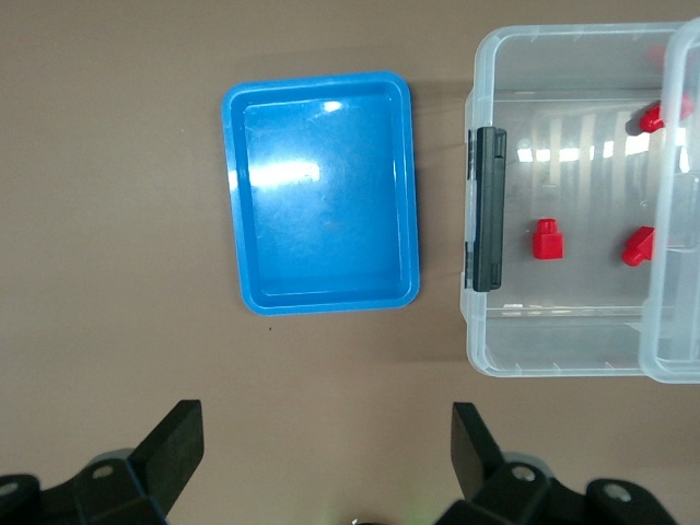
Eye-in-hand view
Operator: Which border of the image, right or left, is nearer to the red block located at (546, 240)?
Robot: right
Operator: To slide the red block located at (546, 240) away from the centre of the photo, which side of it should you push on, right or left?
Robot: left
